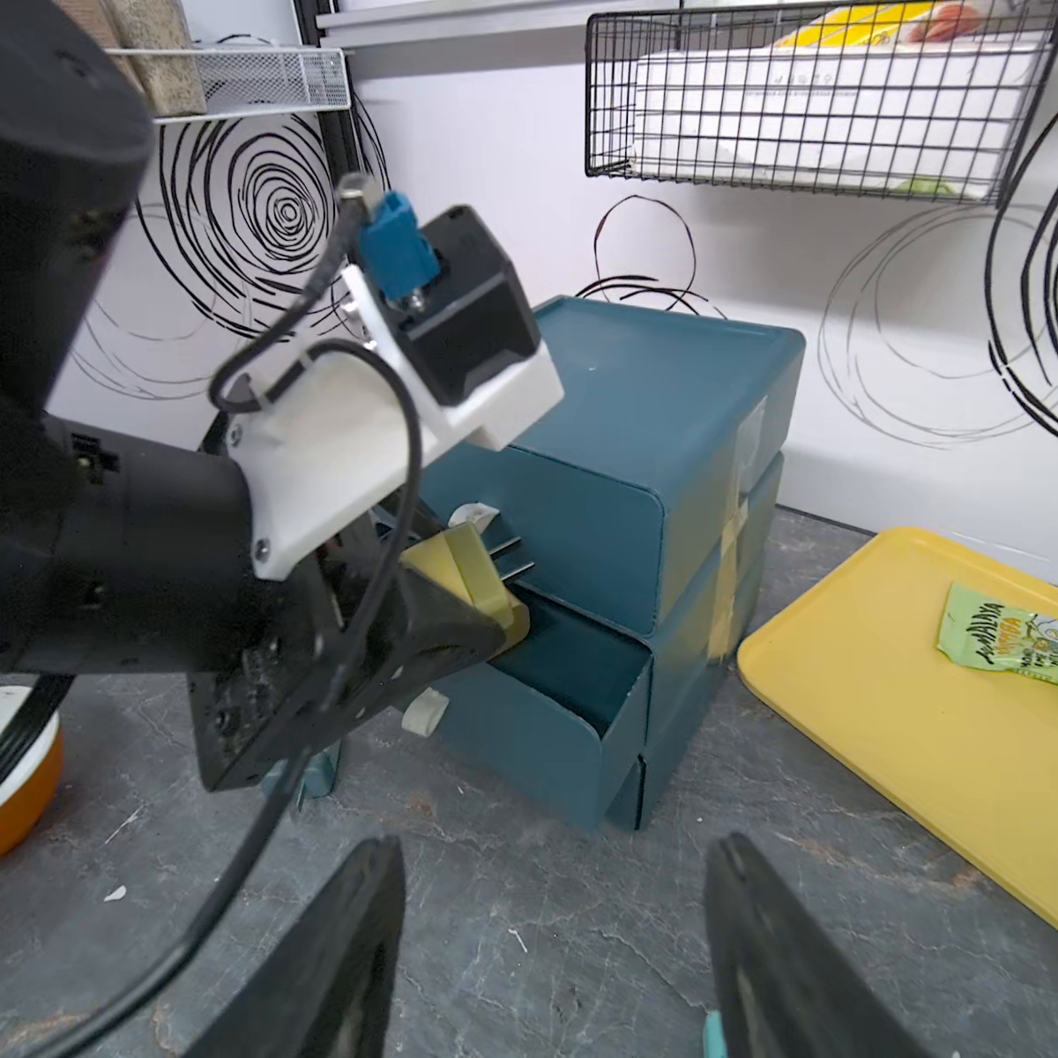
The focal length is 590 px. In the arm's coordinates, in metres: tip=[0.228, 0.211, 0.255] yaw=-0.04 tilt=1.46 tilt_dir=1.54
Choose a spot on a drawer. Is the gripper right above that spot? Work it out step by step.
Drawer: pixel (639, 430)
Spot straight below the gripper: below the picture
Error right in the picture ≈ 0.034 m
Error up in the picture ≈ 0.198 m
Picture right, in the arm's axes = (cos(yaw), sin(yaw)) = (cos(-0.04), sin(-0.04)) = (0.999, -0.040)
Picture up, in the arm's axes = (-sin(yaw), cos(yaw)) = (0.040, 0.999)
Move = error right · picture right + error up · picture up = 0.034 · (0.999, -0.040) + 0.198 · (0.040, 0.999) = (0.042, 0.196) m
New position = tip + move = (0.228, 0.211) + (0.042, 0.196) = (0.270, 0.407) m
Distance to move = √(0.042² + 0.196²) = 0.200 m
Lined up (within 0.02 m)? 0.200 ≥ 0.02, so no
